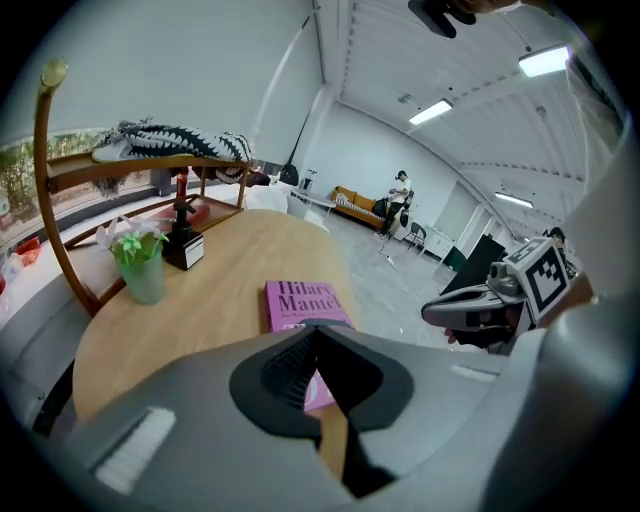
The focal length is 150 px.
Depth of the surface at column 383, row 126 from the viewer? Use a full sentence.
From the viewpoint of this photo, the surface at column 383, row 126 is 10.0 feet away.
Give the 3D distance separating the surface at column 304, row 117 and the small black stand at column 184, row 248. Use a full sentence.
Going straight from the surface at column 304, row 117 to the small black stand at column 184, row 248 covers 10.4 feet.
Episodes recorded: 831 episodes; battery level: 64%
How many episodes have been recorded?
831 episodes have been recorded.
Tell me the distance from the viewpoint to the surface at column 291, row 156. Use a full sentence.
The surface at column 291, row 156 sits 9.0 feet from the camera.
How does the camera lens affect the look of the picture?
The picture has a strong fisheye distortion with dark, rounded corners.
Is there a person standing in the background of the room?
Yes, a person in a cap is standing in the background.
closer to camera: the small black stand at column 184, row 248 or the surface at column 421, row 174? Use a full sentence.
Of the small black stand at column 184, row 248 and the surface at column 421, row 174, the shallower in depth is the small black stand at column 184, row 248.
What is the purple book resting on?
A light wooden table
